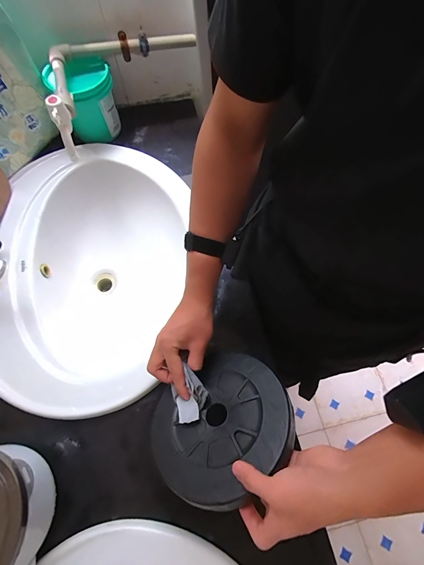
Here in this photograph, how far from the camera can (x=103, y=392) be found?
17.07 inches

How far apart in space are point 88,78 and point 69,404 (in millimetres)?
608

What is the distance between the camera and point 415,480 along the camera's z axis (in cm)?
24.1

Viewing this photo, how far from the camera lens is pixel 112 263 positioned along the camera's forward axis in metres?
0.687

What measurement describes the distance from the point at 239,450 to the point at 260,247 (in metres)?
0.262

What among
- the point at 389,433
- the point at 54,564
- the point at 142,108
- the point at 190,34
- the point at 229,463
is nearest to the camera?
the point at 389,433

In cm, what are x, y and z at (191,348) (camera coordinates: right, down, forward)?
(-2.7, 8.9, 37.9)

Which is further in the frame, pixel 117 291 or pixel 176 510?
pixel 117 291

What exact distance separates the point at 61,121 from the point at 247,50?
0.357m

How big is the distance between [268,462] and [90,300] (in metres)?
0.490

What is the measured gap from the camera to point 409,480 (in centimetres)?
24.2

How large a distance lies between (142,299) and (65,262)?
7.46 inches

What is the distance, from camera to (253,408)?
0.351m

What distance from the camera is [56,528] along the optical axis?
376mm

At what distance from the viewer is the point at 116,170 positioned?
0.640 meters

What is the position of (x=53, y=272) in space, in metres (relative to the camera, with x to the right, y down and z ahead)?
(-0.329, -0.021, 0.587)

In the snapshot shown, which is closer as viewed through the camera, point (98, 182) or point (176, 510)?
point (176, 510)

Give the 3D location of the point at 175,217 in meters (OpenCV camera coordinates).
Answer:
(-0.096, -0.171, 0.749)

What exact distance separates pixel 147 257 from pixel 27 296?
28.9 centimetres

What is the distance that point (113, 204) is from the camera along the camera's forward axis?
26.13 inches

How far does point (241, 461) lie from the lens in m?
0.305

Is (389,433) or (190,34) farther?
(190,34)

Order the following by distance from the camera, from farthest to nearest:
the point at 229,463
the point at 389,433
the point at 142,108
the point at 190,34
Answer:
the point at 142,108, the point at 190,34, the point at 229,463, the point at 389,433
